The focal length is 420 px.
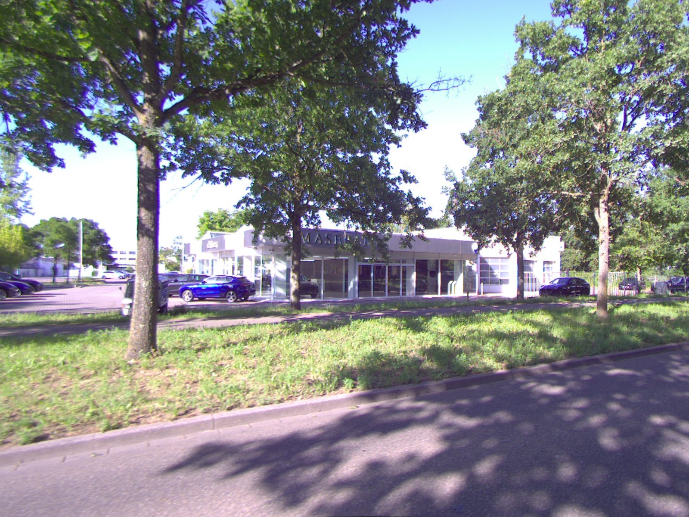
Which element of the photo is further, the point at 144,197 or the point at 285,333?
the point at 285,333

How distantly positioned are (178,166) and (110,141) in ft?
27.0

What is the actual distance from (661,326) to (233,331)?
9735mm

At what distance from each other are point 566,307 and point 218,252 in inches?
1212

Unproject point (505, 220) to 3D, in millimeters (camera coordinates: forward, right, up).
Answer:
(23001, 8961, 2029)

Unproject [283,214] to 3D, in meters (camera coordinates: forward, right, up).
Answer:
(17.60, -2.49, 1.73)

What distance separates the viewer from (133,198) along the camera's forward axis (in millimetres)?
6739

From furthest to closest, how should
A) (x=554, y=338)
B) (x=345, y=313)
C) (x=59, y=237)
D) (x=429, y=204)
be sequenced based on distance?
(x=59, y=237) → (x=429, y=204) → (x=345, y=313) → (x=554, y=338)

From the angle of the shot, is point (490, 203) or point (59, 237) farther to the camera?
point (59, 237)

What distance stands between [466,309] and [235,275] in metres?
18.0

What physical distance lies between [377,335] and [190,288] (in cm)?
2182

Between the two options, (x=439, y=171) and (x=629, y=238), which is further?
(x=629, y=238)

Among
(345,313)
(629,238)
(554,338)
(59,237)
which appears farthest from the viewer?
(59,237)

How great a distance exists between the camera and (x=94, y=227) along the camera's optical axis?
62397 millimetres

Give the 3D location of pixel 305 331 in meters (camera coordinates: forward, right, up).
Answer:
(9.13, -0.81, -1.50)

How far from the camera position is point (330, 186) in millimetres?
17740

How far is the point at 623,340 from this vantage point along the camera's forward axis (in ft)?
26.2

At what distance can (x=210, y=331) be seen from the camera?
27.4ft

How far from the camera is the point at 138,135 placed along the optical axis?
6714 mm

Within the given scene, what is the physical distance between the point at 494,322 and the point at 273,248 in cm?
2006

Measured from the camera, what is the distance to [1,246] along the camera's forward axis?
4433cm

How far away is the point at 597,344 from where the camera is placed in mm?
7587

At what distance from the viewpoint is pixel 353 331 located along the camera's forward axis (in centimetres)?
914
